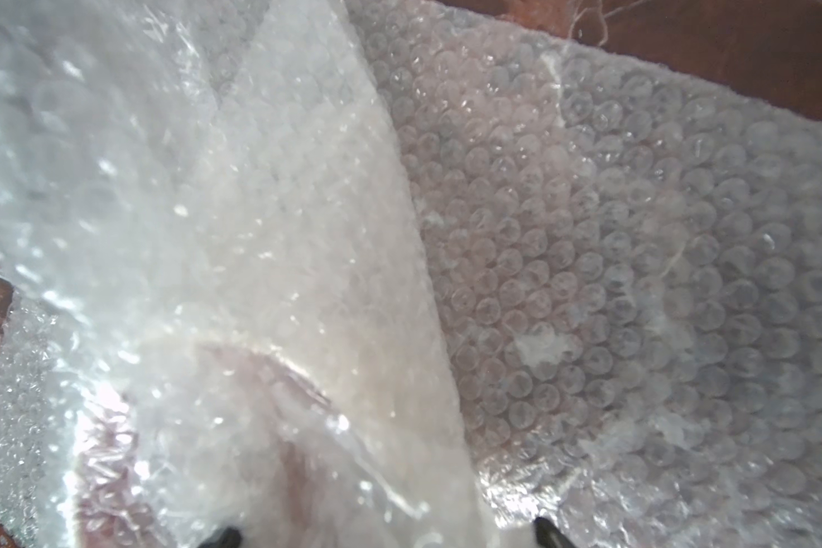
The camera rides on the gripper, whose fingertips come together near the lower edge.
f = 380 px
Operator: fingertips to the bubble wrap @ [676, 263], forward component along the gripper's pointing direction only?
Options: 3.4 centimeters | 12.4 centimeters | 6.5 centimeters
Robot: 6.5 centimeters
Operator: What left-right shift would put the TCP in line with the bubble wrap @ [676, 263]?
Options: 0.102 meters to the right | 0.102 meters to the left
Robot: 0.102 meters to the right
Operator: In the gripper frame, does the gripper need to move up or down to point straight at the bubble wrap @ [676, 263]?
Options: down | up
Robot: up
